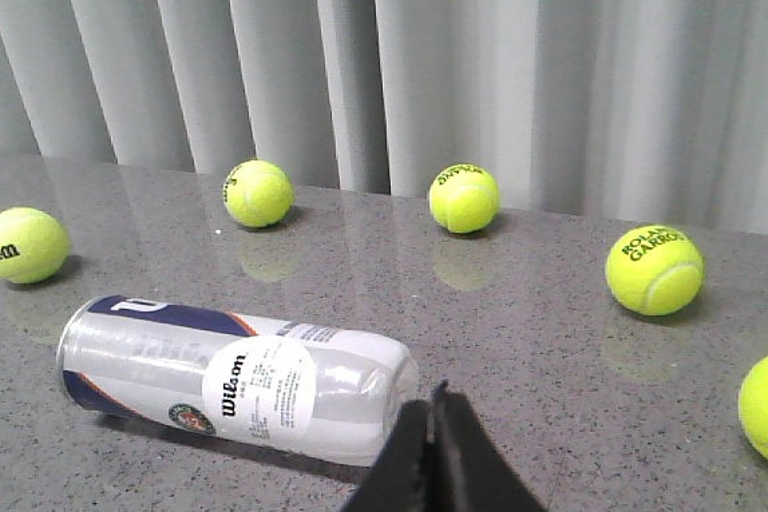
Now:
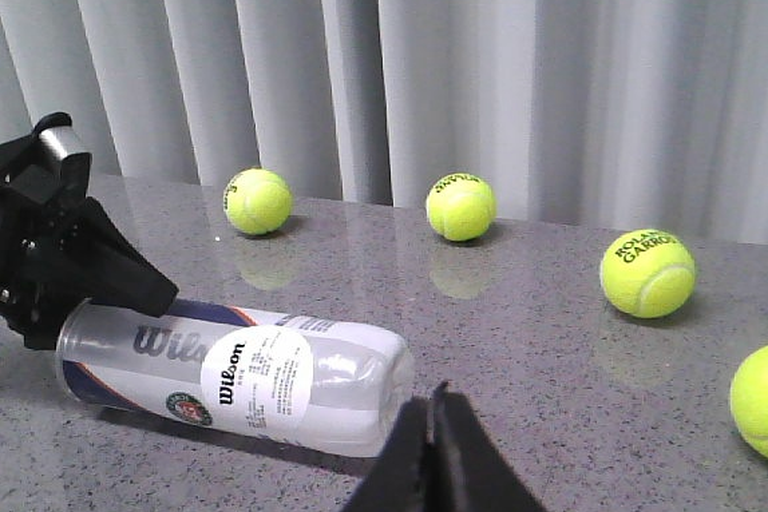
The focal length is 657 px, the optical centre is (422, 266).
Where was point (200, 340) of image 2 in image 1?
[200, 350]
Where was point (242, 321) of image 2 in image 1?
[243, 331]
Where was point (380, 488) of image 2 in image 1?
on the gripper
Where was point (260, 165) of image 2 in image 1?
[255, 151]
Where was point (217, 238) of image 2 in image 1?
[217, 231]
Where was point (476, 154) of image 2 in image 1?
[478, 145]
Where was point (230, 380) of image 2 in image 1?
[232, 392]
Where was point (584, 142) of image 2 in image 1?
[588, 130]
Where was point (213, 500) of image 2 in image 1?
[218, 510]
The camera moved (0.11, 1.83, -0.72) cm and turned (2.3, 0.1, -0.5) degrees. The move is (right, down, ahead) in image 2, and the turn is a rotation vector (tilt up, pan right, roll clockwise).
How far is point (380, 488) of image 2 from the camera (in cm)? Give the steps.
Same point in image 1: it moves with the camera, so can't triangulate
Depth ≈ 8.3 cm
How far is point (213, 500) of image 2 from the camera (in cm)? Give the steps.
Same point in image 1: (218, 510)
Lens distortion: small
With the camera's turn undone = (218, 510) rotated by (-2.3, -0.1, 0.5) degrees = (211, 539)
Disparity in y = 539 - 500 = 39 px
Pixels from centre = 539 - 266 = 273 px
Depth = (focal length · move down - pixels from centre · move ahead) / disparity = (657 · 1.83 - 273 · (-0.72)) / 39 = (1202.31 - (-196.56)) / 39 = 1398.87 / 39 = 35.9 cm
